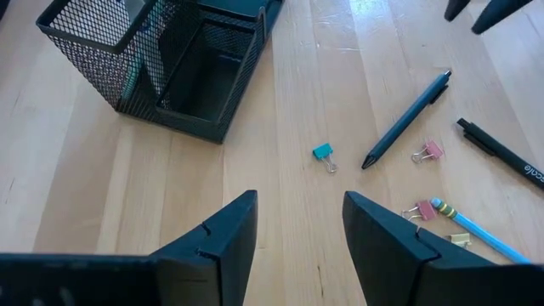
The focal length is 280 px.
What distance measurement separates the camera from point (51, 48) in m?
0.282

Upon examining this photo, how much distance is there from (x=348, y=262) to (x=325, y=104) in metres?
0.143

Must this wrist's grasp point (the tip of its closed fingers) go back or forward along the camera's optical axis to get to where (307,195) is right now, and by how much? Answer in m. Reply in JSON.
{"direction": "forward", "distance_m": 0.119}

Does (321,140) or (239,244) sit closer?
(239,244)

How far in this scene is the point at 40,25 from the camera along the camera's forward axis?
162 mm

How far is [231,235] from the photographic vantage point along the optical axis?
6.8cm

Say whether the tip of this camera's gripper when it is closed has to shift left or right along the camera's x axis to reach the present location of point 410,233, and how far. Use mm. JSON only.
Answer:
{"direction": "right", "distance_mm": 24}

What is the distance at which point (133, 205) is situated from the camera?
219 millimetres

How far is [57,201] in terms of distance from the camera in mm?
218

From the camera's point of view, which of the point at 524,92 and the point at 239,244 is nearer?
the point at 239,244

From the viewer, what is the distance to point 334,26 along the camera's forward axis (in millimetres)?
307

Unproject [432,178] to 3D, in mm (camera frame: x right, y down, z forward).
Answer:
(137, 19, 238)

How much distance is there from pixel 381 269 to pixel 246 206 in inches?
1.71

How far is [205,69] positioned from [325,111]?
126 millimetres

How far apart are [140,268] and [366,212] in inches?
2.56

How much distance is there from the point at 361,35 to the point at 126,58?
9.48 inches

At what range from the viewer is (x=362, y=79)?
0.913 feet

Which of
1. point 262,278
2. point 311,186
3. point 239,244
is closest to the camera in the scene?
point 239,244

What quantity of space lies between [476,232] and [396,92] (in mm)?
142

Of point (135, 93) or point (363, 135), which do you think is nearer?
point (135, 93)

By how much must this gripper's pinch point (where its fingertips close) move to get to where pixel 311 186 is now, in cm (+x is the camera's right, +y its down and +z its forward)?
(2.1, 0.7, 12.2)

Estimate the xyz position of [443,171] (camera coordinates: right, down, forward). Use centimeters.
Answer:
(14.9, 1.3, 24.0)

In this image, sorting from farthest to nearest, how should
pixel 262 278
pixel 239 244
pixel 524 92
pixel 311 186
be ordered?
pixel 524 92
pixel 311 186
pixel 262 278
pixel 239 244

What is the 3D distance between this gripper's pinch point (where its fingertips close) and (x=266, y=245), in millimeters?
114

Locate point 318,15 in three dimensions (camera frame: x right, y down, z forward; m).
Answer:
(0.050, -0.161, 0.313)

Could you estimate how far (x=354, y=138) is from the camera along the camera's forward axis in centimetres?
25.1

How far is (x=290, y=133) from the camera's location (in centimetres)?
25.1
